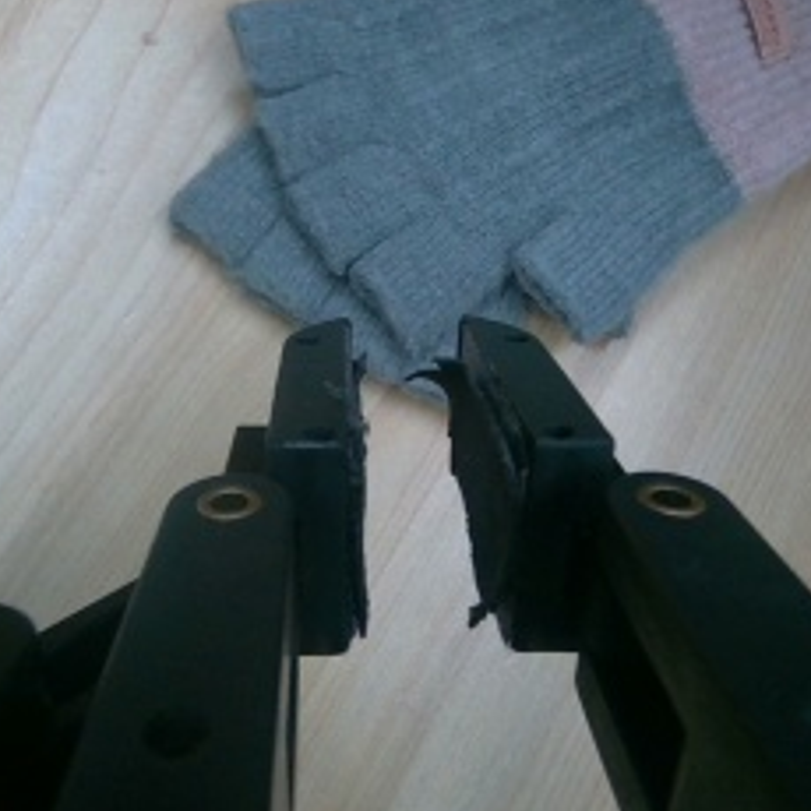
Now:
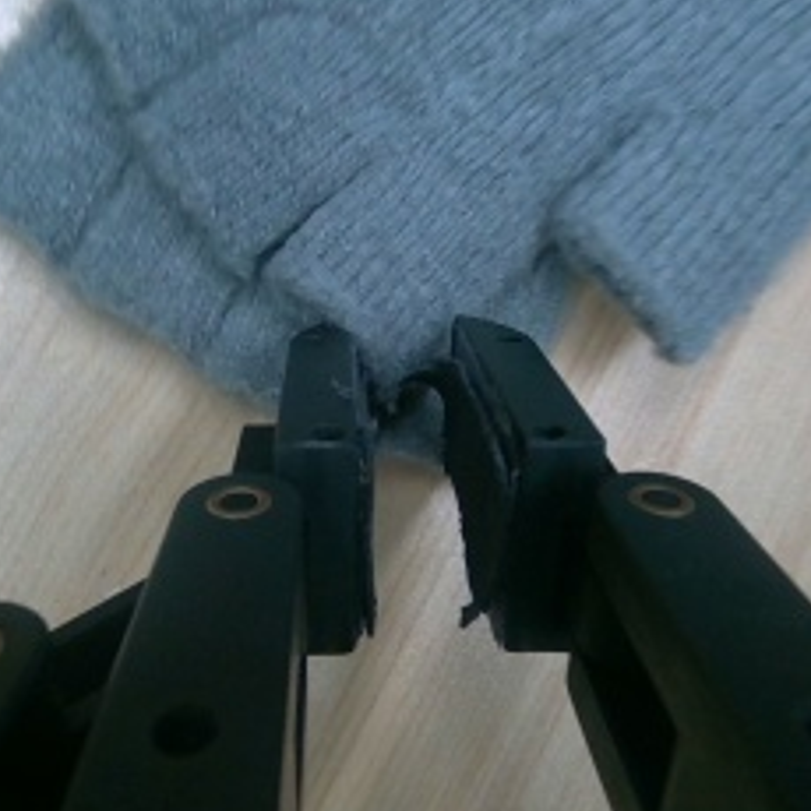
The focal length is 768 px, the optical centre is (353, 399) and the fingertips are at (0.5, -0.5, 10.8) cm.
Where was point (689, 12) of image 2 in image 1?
[585, 161]
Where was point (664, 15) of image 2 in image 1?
[572, 162]
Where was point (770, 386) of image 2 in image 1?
[644, 387]
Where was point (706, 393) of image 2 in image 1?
[607, 382]
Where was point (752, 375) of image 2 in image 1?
[633, 378]
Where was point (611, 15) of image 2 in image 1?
[543, 159]
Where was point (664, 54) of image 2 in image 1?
[571, 181]
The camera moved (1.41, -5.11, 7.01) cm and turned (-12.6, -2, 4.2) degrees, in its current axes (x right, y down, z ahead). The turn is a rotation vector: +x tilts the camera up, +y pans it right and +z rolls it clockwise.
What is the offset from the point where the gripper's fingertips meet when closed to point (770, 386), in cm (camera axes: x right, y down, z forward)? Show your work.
Same point in image 1: (644, 387)
Lens distortion: small
Without the rotation = (644, 387) rotated by (12.6, 2, -4.2) degrees = (677, 190)
Shift in y = 190 - 386 = -196 px
Pixels from centre = 190 - 399 = -209 px
Depth = (focal length × move down - pixels from centre × move ahead) / shift = (768 × (-5.11) - (-209) × 7.01) / (-196) = (-3924.48 - (-1465.09)) / (-196) = -2459.39 / (-196) = 12.5 cm
Right of the camera = (x - centre x) × depth / focal length = (770 - 353) × 12.5 / 768 = 6.8 cm
Down from the camera = (y - centre y) × depth / focal length = (386 - 399) × 12.5 / 768 = -0.2 cm
Offset = (right, down, depth) - fingertips = (6.8, -0.2, 12.5) - (0.5, -0.5, 10.8) = (6.3, 0.3, 1.7) cm
If I closed now, would that point be between the fingertips? no
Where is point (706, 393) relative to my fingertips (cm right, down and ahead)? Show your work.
Same point in image 1: (607, 382)
Lens distortion: small
Without the rotation = (607, 382) rotated by (12.6, 2, -4.2) degrees = (638, 187)
Shift in y = 187 - 393 = -206 px
Pixels from centre = 187 - 399 = -212 px
Depth = (focal length × move down - pixels from centre × move ahead) / shift = (768 × (-5.11) - (-212) × 7.01) / (-206) = (-3924.48 - (-1486.12)) / (-206) = -2438.36 / (-206) = 11.8 cm
Right of the camera = (x - centre x) × depth / focal length = (706 - 353) × 11.8 / 768 = 5.4 cm
Down from the camera = (y - centre y) × depth / focal length = (393 - 399) × 11.8 / 768 = -0.1 cm
Offset = (right, down, depth) - fingertips = (5.4, -0.1, 11.8) - (0.5, -0.5, 10.8) = (4.9, 0.4, 1.0) cm
If I closed now, would that point be between the fingertips? maybe
